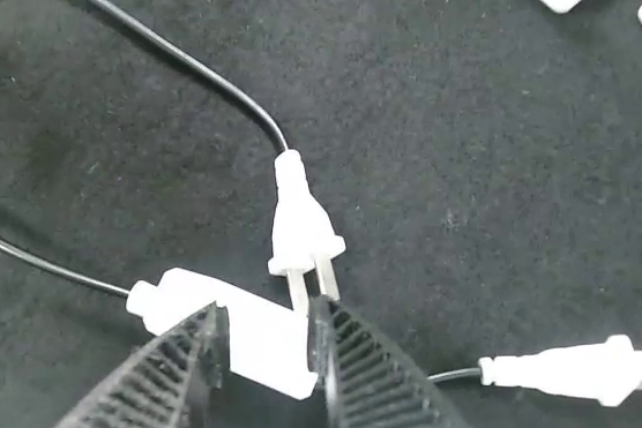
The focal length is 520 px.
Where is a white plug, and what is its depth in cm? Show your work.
Position in the image: (307, 245)
Endpoints: (272, 230), (335, 234)
Apparent span = √((335 - 272)² + (234 - 230)²) = 63 px
True span ≈ 2.0 cm
Distance from the camera = focal length · true span / apparent span = 520 · 2.0 / 63 = 16.5 cm
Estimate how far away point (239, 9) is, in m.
0.19
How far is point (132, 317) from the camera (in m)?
0.17
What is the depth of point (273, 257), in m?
0.17
